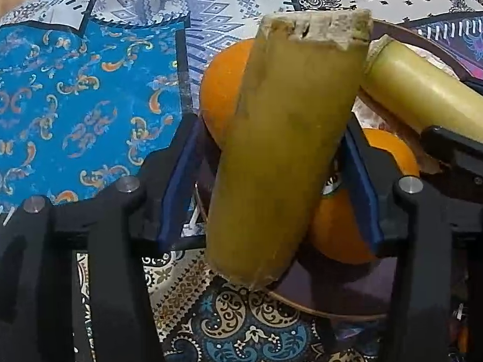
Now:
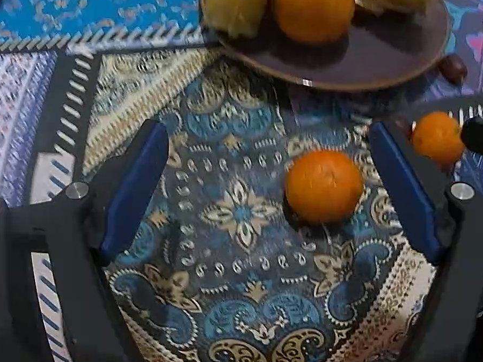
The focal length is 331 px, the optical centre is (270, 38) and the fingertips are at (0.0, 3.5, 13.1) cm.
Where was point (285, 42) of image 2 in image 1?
[319, 255]
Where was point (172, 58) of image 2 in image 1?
[168, 266]
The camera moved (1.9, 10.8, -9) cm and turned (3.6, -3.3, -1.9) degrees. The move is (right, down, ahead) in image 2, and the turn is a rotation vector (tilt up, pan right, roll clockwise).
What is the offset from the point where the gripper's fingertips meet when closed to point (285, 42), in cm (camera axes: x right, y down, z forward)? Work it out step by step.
Match in image 1: (319, 255)
Lens distortion: too large to triangulate
Estimated depth ≈ 22.8 cm
Right of the camera = (x - centre x) * depth / focal length = (285 - 270) * 22.8 / 331 = 1.0 cm
Down from the camera = (y - centre y) * depth / focal length = (42 - 38) * 22.8 / 331 = 0.3 cm
Offset = (right, down, depth) - fingertips = (1.0, 0.3, 22.8) - (0.0, 3.5, 13.1) = (1.0, -3.2, 9.7) cm
Between the fingers? no
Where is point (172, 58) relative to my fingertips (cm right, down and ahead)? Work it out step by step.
Match in image 1: (168, 266)
Lens distortion: too large to triangulate
Estimated depth ≈ 22.0 cm
Right of the camera ≈ -6.8 cm
Down from the camera ≈ 1.3 cm
Offset = (right, down, depth) - fingertips = (-6.8, 1.3, 22.0) - (0.0, 3.5, 13.1) = (-6.8, -2.2, 8.9) cm
Between the fingers? no
